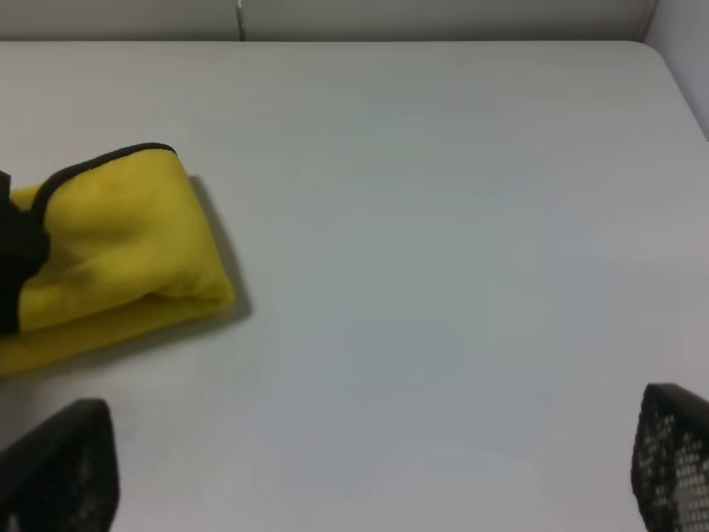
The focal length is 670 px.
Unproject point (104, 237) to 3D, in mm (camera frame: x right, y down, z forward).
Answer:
(-163, -19, 439)

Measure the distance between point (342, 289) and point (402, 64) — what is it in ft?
0.893

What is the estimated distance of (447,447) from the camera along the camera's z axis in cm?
39.7

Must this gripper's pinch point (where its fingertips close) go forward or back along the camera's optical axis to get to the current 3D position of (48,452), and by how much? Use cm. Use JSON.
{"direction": "back", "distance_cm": 2.2}

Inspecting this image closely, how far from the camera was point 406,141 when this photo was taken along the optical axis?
56.8cm

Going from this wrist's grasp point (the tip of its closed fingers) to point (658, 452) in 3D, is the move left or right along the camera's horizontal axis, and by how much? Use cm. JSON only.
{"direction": "right", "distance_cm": 5.1}

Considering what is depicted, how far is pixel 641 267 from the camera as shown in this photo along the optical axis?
19.34 inches

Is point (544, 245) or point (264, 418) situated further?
point (544, 245)

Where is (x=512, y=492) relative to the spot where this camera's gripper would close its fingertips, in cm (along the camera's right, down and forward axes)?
(8.5, 9.7, 26.1)

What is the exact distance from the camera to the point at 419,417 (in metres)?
0.408

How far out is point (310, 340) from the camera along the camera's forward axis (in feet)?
1.440

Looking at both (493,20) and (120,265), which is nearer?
(120,265)

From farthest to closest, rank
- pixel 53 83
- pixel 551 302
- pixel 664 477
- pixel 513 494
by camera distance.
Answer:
1. pixel 53 83
2. pixel 551 302
3. pixel 513 494
4. pixel 664 477

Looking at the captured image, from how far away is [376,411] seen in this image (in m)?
0.409

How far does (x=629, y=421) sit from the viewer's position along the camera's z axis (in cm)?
41.2

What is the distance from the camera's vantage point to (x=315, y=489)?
14.89 inches

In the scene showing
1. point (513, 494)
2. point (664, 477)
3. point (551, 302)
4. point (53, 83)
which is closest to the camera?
point (664, 477)

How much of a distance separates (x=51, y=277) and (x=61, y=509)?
13.37 inches

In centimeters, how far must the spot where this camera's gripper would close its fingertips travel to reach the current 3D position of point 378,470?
28.0

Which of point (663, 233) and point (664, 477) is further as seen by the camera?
point (663, 233)

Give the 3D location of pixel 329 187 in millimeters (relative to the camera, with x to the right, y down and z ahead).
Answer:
(-21, -62, 529)

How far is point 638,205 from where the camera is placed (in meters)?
0.531

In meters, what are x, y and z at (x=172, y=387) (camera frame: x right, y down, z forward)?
(-0.113, 0.074, 0.414)

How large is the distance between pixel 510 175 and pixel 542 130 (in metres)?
0.068

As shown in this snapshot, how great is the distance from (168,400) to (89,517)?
12.16 inches

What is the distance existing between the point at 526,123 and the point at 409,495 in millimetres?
350

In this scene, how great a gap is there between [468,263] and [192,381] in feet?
0.681
